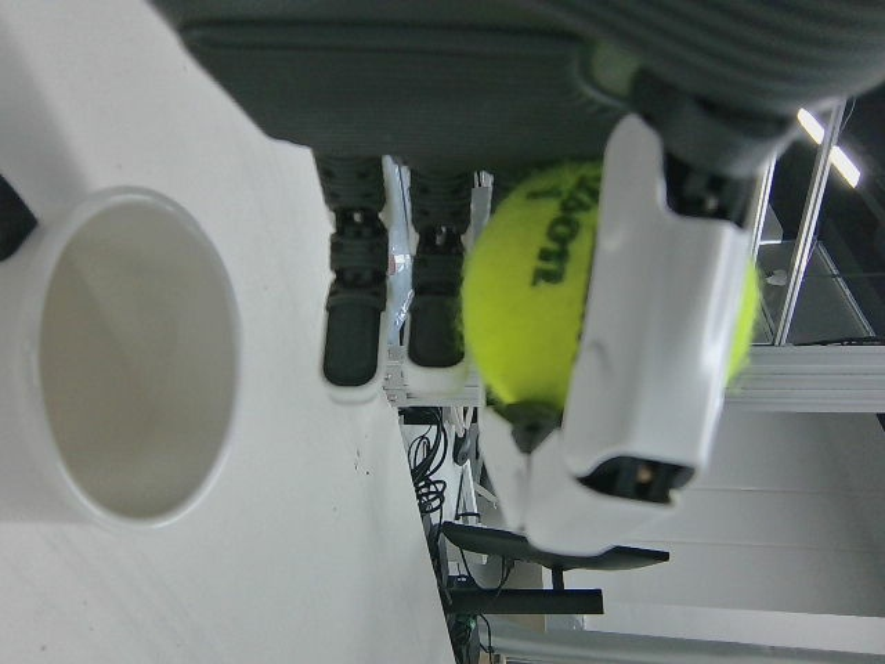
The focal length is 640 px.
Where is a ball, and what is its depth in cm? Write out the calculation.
Pixel: (533, 298)
Edges: (511, 404), (540, 173)
Size in pixels = sqrt((540 - 511)**2 + (404 - 173)**2) = 233 px
Real size ~ 4.1 cm
Distance from the camera = focal length * real size / size in pixels = 640 * 4.1 / 233 = 11.3 cm
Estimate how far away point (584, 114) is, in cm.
9.6
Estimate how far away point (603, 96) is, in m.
0.09
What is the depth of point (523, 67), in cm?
8.6
